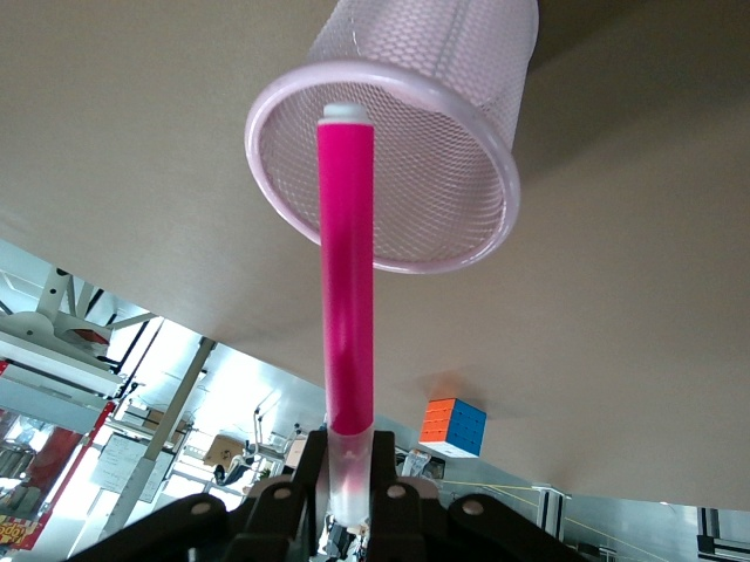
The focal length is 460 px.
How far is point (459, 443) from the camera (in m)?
0.592
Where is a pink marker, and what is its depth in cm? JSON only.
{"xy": [345, 129], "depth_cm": 10.3}
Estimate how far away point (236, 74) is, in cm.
24.1
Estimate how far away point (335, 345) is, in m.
0.127
